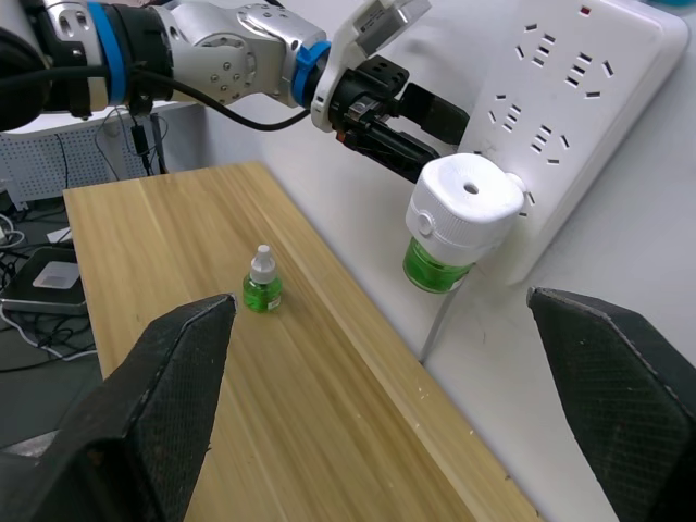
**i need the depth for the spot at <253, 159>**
746 millimeters

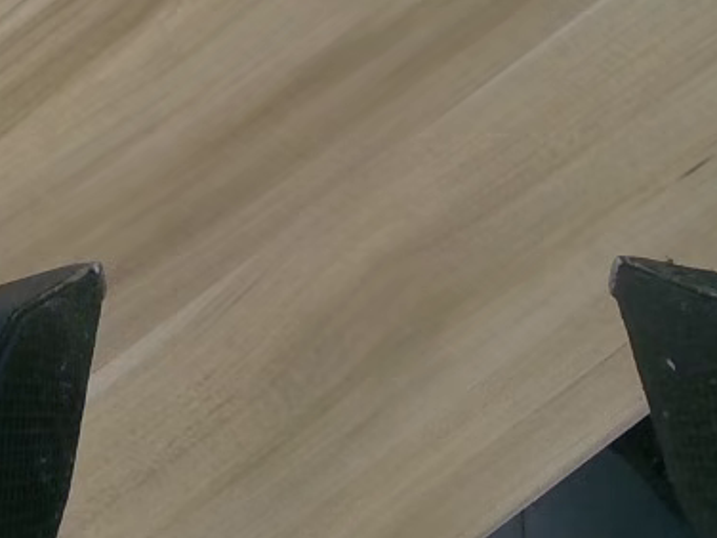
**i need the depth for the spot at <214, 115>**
244 millimeters

